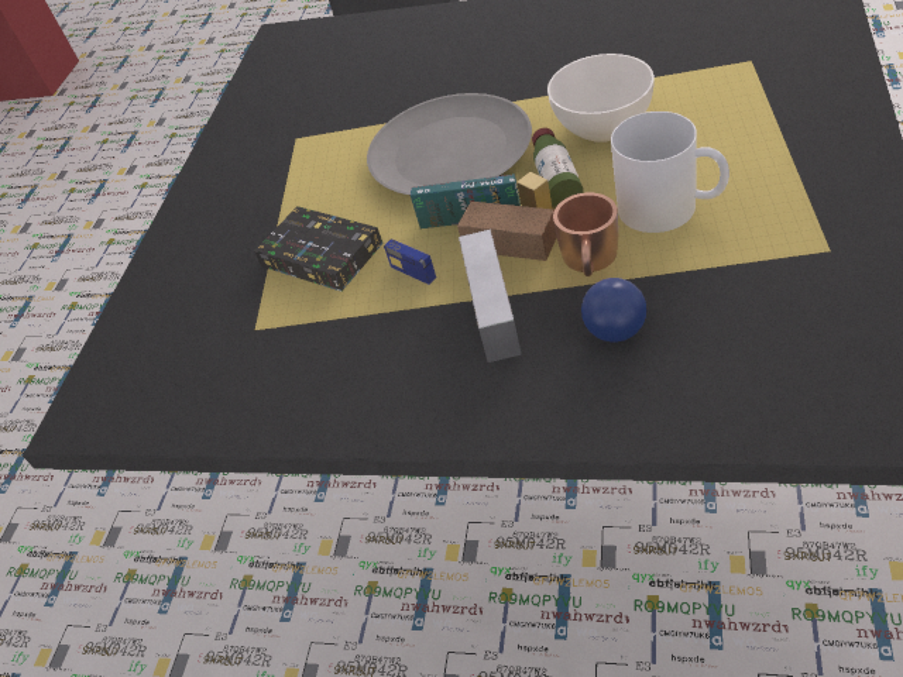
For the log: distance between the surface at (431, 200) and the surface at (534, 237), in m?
0.15 m
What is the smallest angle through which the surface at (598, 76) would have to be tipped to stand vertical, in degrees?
20°
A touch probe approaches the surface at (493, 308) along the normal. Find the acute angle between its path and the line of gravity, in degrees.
0°
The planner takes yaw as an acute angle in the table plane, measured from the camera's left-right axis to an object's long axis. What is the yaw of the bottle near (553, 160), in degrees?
81°
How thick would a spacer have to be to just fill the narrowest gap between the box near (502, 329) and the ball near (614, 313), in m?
0.07 m
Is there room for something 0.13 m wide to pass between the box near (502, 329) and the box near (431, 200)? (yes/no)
No
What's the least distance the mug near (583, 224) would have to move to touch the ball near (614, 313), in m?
0.03 m
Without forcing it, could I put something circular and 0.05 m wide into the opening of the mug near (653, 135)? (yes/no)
Yes
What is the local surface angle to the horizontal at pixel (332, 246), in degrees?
0°
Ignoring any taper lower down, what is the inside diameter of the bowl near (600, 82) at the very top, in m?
0.13 m
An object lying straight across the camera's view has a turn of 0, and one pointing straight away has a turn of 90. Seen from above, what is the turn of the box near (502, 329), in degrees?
82°
